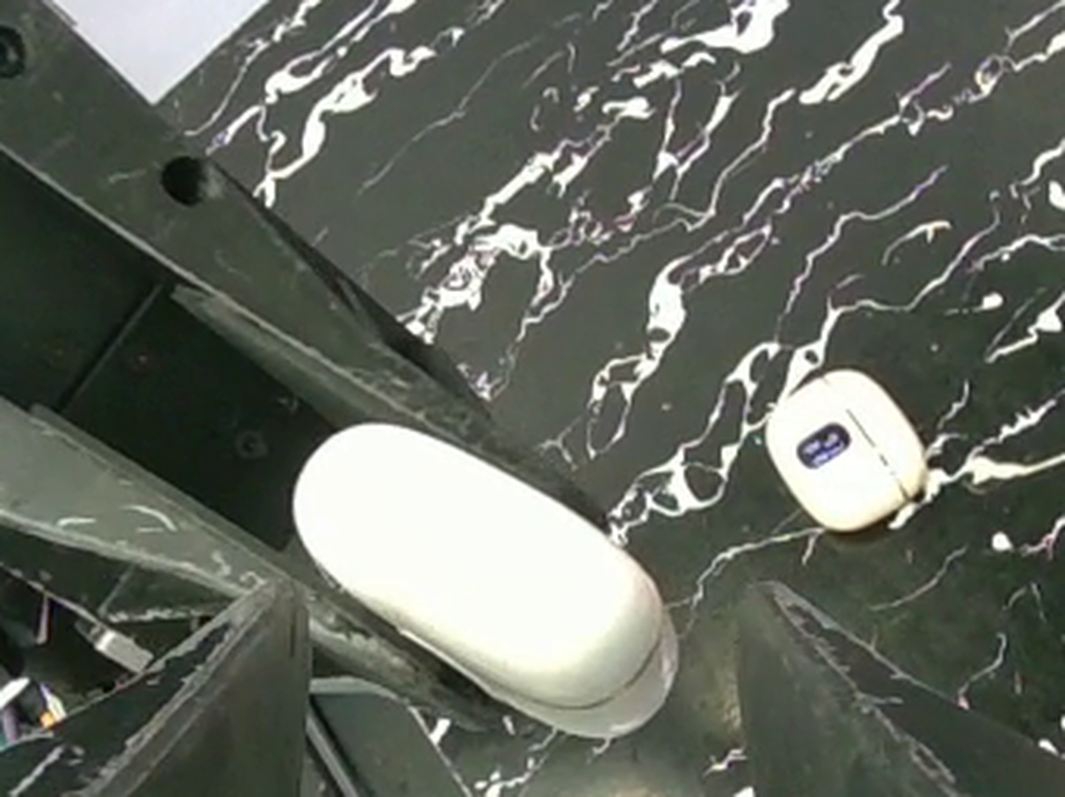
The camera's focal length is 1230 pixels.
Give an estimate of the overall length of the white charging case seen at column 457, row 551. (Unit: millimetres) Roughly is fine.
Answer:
55 millimetres.
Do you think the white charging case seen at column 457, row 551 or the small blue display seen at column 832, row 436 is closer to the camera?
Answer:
The white charging case.
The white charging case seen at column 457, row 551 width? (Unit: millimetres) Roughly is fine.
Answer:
24 millimetres.
